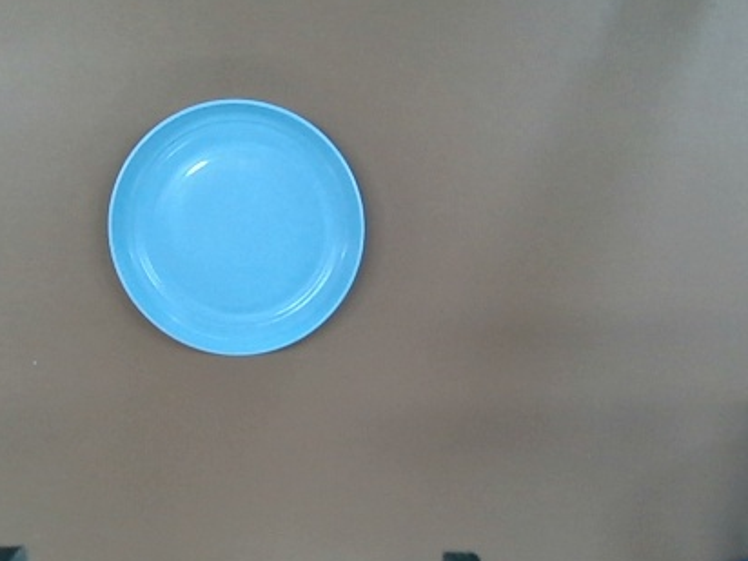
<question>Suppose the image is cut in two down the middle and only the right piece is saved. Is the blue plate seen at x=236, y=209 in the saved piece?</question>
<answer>no</answer>
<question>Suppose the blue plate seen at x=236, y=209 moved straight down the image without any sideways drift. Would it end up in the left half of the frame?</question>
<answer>yes</answer>
